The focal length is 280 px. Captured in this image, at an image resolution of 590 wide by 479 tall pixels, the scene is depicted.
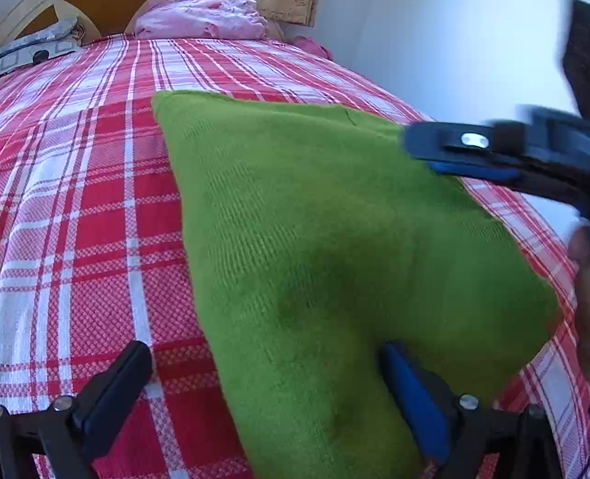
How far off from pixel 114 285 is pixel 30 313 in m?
0.06

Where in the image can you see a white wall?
(456, 41)

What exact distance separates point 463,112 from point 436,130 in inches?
61.34

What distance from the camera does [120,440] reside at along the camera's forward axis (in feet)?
0.24

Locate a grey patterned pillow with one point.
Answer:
(48,32)

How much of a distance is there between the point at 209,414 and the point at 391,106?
0.60 m

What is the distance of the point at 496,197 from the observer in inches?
13.77

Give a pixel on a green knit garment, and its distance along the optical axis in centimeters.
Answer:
[318,262], 9.3 centimeters

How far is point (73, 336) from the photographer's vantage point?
98 millimetres

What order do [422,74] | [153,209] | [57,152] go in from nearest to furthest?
1. [153,209]
2. [57,152]
3. [422,74]

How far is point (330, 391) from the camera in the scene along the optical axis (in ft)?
0.24

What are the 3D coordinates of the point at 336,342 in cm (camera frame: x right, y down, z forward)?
(1.4, 3.2, 8.4)

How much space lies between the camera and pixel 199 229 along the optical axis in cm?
10.8

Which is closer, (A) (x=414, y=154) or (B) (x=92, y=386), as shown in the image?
(B) (x=92, y=386)

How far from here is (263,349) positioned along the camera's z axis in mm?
79

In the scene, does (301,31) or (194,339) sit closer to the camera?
(194,339)

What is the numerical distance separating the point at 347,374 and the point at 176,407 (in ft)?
0.23

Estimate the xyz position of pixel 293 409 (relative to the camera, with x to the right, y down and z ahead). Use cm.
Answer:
(0.1, 4.8, 6.9)

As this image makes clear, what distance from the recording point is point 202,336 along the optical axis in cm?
12.0

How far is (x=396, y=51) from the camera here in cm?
147.4
